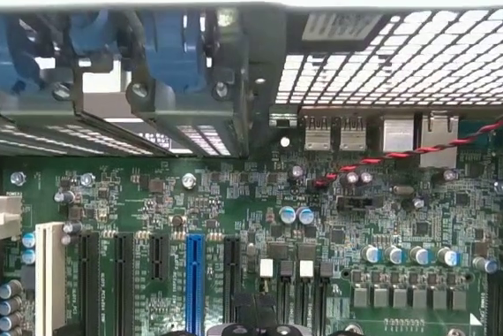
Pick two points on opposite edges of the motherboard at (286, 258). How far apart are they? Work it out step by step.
Actual size ≈ 28.1 cm
Opposite edges: (5, 260), (497, 257)
Size in pixels = √((497 - 5)² + (260 - 257)²) = 492 px
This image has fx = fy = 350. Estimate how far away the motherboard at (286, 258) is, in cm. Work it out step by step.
Distance = focal length · actual size / size in pixels = 350 · 28.1 / 492 = 20.0 cm
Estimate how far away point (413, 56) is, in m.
0.095
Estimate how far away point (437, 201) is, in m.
0.190
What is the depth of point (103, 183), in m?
0.200
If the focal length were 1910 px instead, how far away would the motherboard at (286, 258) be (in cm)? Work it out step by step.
Distance = focal length · actual size / size in pixels = 1910 · 28.1 / 492 = 109.1 cm
